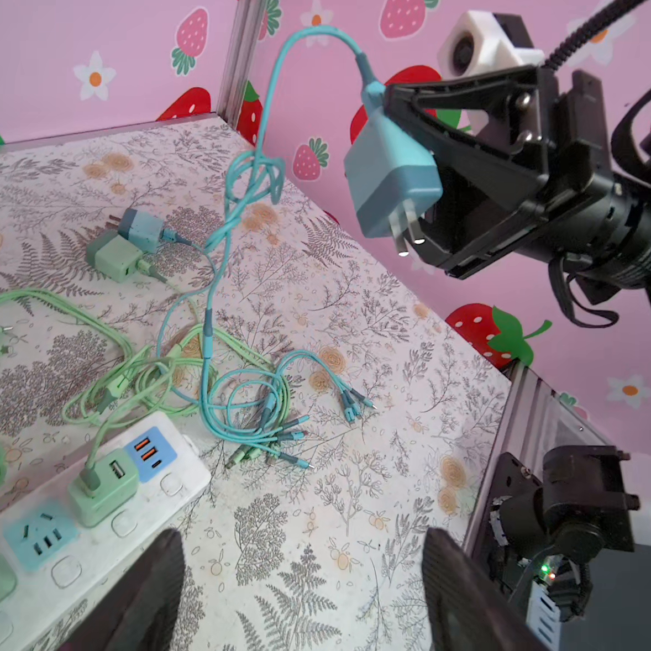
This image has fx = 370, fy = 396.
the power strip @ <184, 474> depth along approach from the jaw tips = 17.3cm
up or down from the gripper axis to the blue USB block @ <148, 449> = Down
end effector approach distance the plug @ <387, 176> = 12.5cm
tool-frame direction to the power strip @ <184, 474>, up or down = Down
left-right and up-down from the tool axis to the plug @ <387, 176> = Right by 4.1cm, up by 7.2cm
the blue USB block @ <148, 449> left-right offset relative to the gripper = Left by 13.0cm
